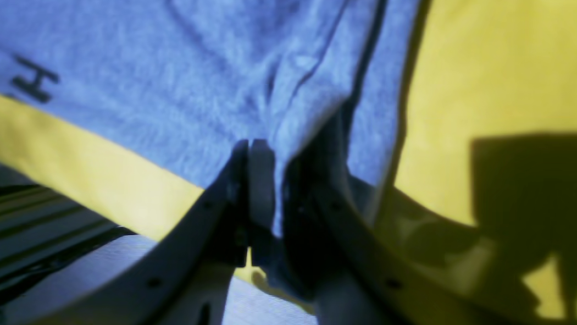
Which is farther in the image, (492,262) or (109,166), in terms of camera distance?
(109,166)

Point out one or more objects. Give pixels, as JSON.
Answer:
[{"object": "t-shirt", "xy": [164, 77]}]

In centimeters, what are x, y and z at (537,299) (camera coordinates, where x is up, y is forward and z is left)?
(-5.1, 11.3, -9.1)

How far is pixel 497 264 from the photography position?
115 millimetres

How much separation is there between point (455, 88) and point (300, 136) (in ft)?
0.19

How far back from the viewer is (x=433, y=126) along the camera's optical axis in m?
0.11

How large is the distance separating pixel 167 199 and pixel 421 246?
123 mm

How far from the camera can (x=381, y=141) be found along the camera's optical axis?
110 millimetres

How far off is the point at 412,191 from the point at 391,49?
0.05m

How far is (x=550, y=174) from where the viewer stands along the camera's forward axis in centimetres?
10.5

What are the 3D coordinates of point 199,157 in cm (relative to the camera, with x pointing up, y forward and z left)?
(0.2, 13.9, 4.2)

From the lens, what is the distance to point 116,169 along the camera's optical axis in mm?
167

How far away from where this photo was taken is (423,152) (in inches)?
4.57

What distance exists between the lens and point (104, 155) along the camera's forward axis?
0.17 m

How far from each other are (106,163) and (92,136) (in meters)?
0.02

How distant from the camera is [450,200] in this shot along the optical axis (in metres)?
0.12

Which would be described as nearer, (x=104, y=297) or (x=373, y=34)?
(x=104, y=297)
